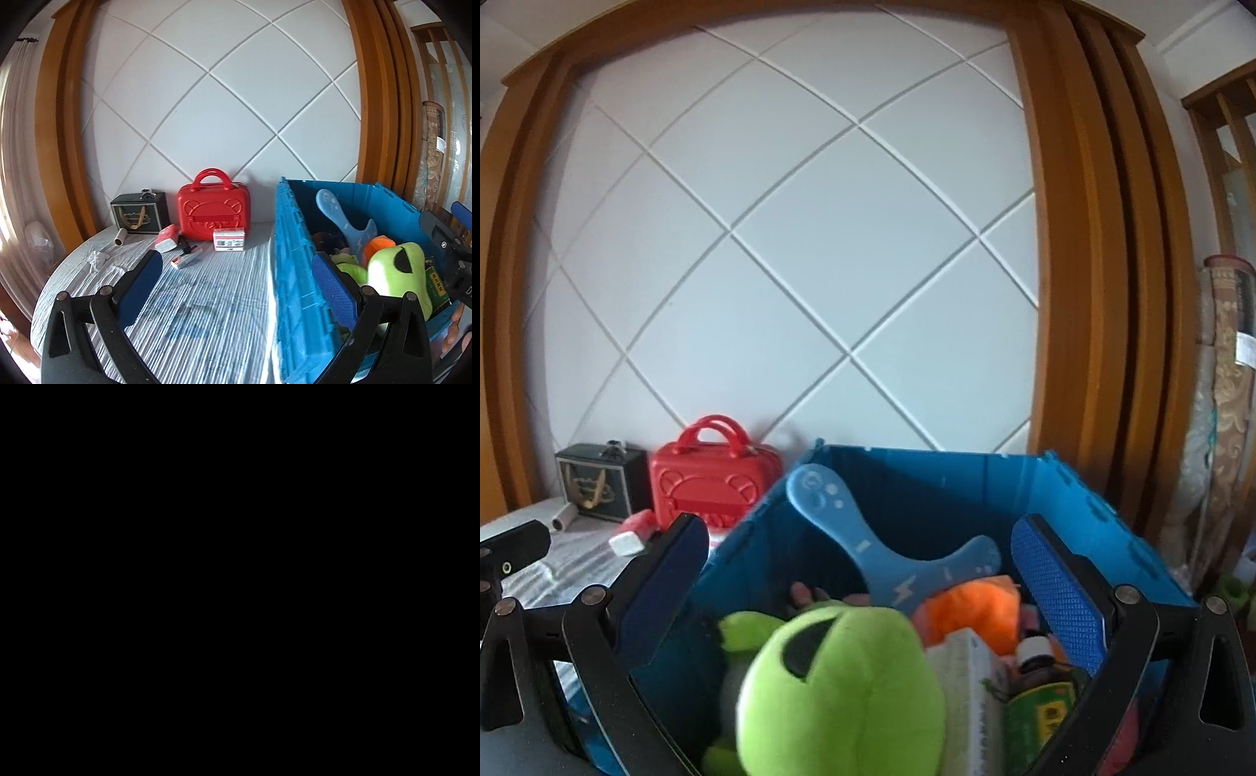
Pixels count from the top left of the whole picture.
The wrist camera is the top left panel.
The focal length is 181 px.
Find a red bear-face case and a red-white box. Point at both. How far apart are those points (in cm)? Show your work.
Red bear-face case: at (213, 207), depth ≈ 65.2 cm
Red-white box: at (229, 240), depth ≈ 64.2 cm
Difference across the image ≈ 13.2 cm
Depth difference = 65.2 - 64.2 = 1.0 cm
Straight-line distance = √(difference across the image² + depth difference²) = √(13.2² + 1.0²) = 13.2 cm
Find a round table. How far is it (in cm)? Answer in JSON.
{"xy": [191, 300], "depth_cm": 45.1}
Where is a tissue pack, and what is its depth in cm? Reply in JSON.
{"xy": [167, 238], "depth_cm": 64.3}
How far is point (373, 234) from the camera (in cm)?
33.9
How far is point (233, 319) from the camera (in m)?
0.395
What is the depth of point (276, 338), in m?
0.318
